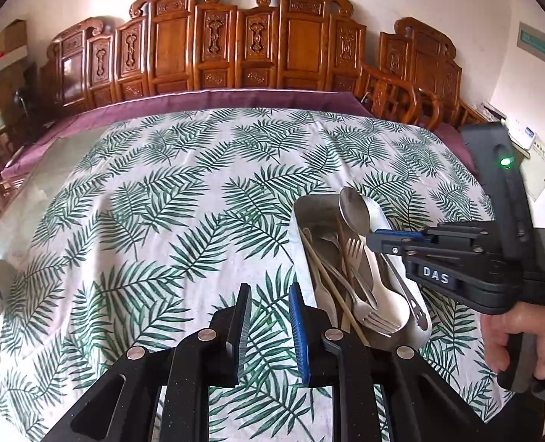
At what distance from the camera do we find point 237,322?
8.8 centimetres

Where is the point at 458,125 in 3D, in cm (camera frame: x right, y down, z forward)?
(129.9, -68.8, 116.3)

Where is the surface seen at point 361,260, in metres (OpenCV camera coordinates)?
(0.112, 0.049, 0.278)

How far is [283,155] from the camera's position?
44.9 centimetres

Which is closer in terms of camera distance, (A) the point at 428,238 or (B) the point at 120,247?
(A) the point at 428,238

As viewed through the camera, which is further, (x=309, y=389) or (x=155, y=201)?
(x=155, y=201)

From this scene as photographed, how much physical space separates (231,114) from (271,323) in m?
0.530

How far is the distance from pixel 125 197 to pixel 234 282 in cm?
24.8

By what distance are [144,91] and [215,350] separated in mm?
1414

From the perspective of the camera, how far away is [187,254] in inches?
11.20

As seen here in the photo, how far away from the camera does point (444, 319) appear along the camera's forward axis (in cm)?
23.9

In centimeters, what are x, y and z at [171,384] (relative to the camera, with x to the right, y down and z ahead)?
(-3.0, 4.8, 5.2)

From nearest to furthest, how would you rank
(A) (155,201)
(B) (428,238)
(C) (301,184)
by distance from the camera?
(B) (428,238) → (A) (155,201) → (C) (301,184)

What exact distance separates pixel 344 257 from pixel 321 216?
6.5 centimetres

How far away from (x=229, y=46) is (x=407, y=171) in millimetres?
1073

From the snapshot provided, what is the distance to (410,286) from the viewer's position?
0.222 meters

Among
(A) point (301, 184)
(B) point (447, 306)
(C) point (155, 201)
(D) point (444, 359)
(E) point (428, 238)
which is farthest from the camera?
(A) point (301, 184)

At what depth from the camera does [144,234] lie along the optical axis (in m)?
0.300

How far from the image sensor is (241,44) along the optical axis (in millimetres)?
959

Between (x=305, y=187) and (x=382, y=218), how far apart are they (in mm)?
144

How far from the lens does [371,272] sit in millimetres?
267

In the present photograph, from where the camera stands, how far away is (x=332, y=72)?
107.3 cm

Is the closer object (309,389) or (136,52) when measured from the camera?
(309,389)
